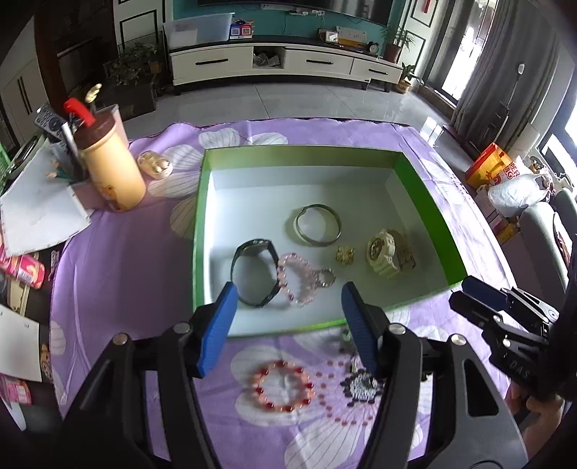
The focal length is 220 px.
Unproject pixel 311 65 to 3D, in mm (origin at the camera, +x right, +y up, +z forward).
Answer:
(184, 1311, 1416)

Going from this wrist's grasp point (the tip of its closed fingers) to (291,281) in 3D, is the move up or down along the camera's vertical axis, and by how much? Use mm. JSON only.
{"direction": "down", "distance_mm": 23}

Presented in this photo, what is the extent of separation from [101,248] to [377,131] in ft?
1.89

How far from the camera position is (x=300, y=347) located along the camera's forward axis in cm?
20.4

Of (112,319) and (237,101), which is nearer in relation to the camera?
(112,319)

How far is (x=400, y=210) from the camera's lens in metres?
0.31

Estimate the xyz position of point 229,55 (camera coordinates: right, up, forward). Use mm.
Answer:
(-421, 1243, 1183)

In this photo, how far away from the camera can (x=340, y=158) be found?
28.5 cm

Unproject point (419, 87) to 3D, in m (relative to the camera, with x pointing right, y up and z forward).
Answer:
(1.667, 1.797, 2.020)

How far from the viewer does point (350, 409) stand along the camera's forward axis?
16.9 cm

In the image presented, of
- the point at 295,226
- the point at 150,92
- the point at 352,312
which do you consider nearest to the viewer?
the point at 352,312

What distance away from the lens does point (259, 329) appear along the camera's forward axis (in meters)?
0.21

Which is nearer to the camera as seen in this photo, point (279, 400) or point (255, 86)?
point (279, 400)

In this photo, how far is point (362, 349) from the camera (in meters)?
0.08

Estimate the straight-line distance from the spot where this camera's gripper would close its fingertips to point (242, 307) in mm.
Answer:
111

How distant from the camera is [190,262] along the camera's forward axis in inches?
9.38

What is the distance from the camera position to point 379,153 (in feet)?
0.93

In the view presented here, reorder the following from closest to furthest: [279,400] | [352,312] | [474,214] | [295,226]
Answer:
[352,312] → [279,400] → [295,226] → [474,214]

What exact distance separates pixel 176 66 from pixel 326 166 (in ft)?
5.22

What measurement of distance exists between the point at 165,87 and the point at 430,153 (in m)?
1.80

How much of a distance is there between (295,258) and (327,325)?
0.10 metres

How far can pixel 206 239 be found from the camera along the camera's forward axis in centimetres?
22.6

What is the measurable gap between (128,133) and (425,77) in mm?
3129

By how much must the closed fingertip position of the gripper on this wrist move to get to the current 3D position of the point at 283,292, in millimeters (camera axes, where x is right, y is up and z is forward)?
(-5, -27, 82)

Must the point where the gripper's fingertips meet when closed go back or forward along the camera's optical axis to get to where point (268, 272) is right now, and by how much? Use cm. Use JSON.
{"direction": "forward", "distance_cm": 11.3}

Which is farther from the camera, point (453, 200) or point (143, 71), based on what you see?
point (143, 71)

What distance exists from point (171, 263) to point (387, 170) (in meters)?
0.33
